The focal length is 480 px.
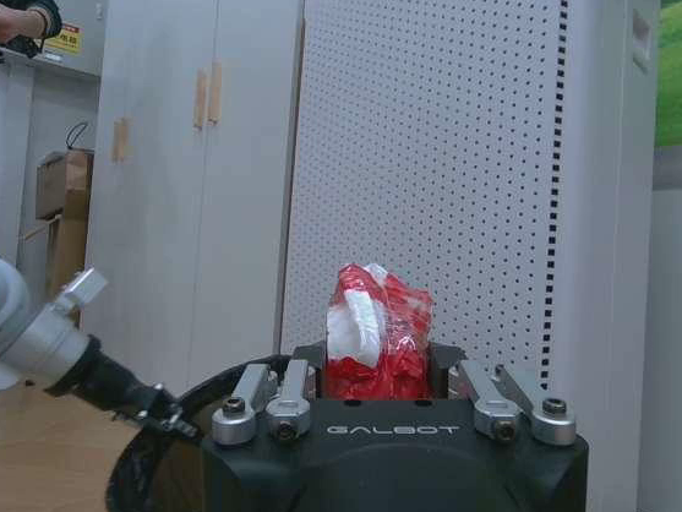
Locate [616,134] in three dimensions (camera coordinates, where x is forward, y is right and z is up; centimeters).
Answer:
(54.4, 32.1, 14.2)

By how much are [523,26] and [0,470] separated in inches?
50.46

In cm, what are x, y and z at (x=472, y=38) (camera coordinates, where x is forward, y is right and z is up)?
(63.4, 17.7, 29.4)

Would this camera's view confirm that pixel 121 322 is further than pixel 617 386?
Yes

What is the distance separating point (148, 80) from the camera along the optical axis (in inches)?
63.95

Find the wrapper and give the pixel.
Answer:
(377, 346)

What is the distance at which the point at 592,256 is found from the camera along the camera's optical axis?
52.0 cm

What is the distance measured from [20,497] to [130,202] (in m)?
1.01

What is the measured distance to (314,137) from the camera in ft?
2.92

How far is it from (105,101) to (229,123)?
1046 millimetres

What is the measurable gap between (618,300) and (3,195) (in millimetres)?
2511

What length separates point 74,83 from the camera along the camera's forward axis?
2327 millimetres

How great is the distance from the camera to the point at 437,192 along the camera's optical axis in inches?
26.09

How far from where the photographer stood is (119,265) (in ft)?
5.70

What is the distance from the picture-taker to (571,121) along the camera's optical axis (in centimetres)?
52.9

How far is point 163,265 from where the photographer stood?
57.37 inches

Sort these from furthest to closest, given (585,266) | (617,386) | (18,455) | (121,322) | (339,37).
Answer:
(121,322) > (18,455) > (339,37) > (617,386) > (585,266)

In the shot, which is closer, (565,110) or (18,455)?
(565,110)

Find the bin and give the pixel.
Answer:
[132, 490]
